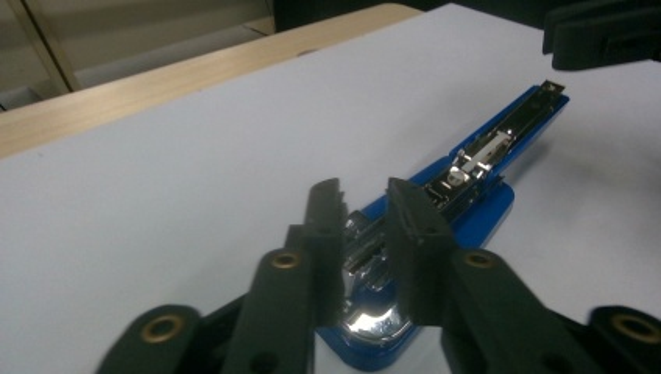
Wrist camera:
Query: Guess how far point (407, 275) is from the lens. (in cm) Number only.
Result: 8.1
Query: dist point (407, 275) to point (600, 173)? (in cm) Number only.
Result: 21.6
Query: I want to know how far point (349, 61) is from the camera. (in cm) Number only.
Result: 32.0
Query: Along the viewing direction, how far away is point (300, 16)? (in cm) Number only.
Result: 121.8
